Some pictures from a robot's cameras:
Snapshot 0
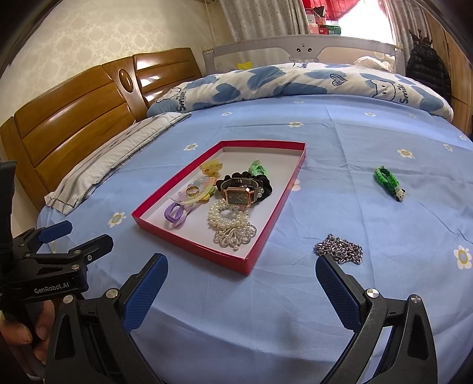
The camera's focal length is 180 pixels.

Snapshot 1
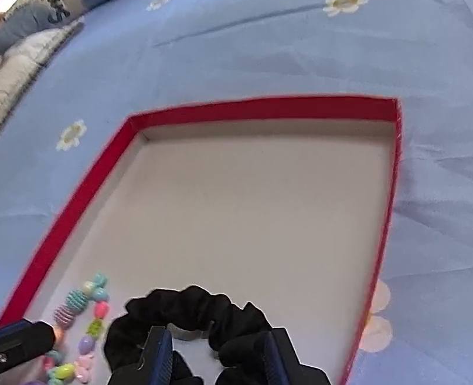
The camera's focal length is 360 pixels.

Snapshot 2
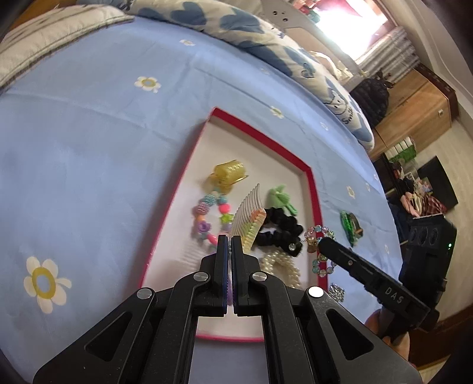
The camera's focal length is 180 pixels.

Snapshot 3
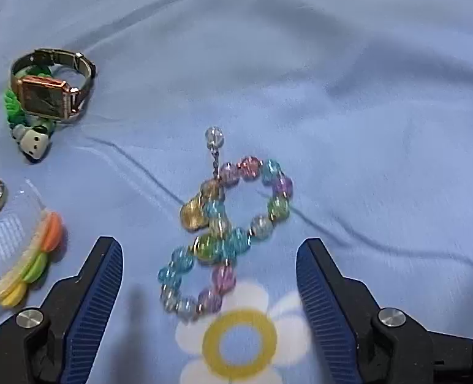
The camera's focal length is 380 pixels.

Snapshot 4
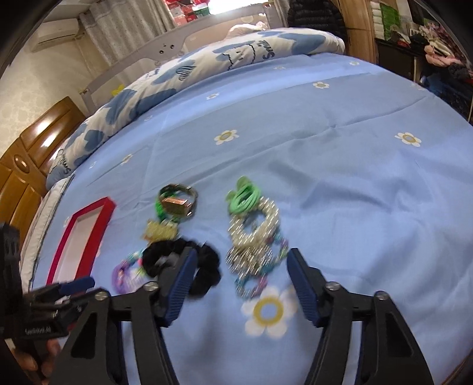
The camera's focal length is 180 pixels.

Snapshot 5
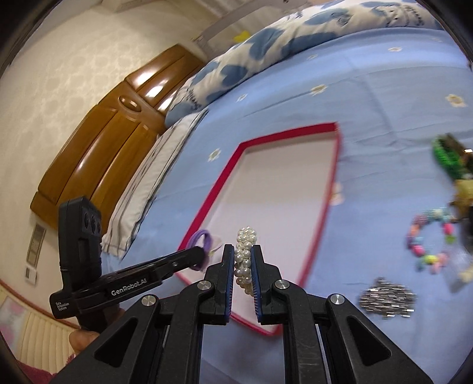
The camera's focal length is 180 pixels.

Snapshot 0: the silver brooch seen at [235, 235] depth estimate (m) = 0.218
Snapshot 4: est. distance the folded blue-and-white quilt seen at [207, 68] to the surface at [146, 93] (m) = 0.310
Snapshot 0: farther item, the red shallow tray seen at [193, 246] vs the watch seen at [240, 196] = watch
